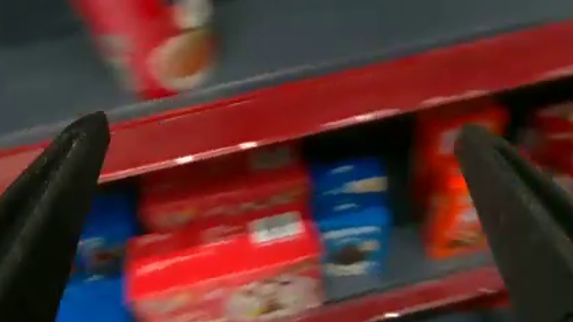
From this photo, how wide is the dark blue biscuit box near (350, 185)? Approx. 2.5 in
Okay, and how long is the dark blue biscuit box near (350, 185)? Approx. 3.8 in
